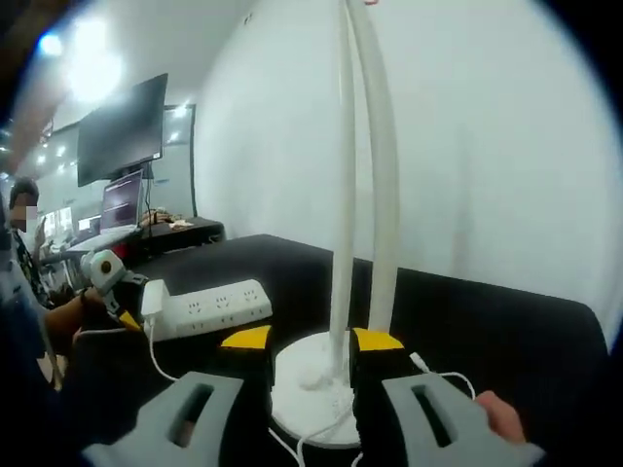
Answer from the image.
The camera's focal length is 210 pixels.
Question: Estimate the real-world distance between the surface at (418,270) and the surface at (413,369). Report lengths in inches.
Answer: 15.3

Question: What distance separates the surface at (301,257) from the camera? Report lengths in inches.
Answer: 21.7

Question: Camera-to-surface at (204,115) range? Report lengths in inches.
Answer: 63.0

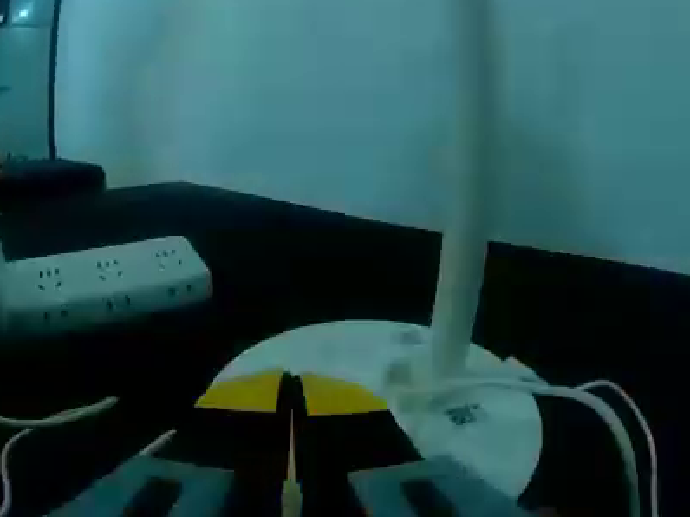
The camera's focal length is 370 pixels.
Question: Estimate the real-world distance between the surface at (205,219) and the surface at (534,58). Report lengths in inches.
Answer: 18.0

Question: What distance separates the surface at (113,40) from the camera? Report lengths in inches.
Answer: 36.6

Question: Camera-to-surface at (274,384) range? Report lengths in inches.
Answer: 4.2

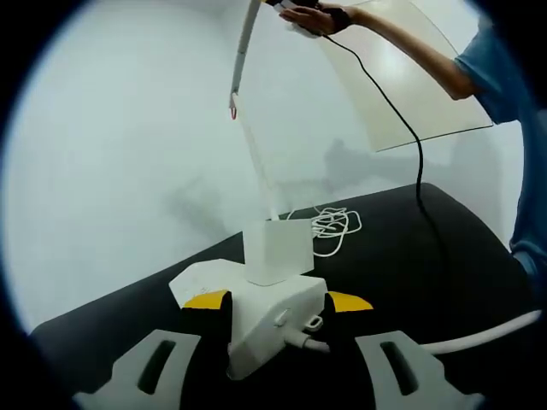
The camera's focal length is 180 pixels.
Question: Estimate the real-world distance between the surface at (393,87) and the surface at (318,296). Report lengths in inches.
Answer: 29.5

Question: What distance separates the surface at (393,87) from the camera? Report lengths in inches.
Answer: 18.2

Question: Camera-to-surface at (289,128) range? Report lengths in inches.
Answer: 29.5

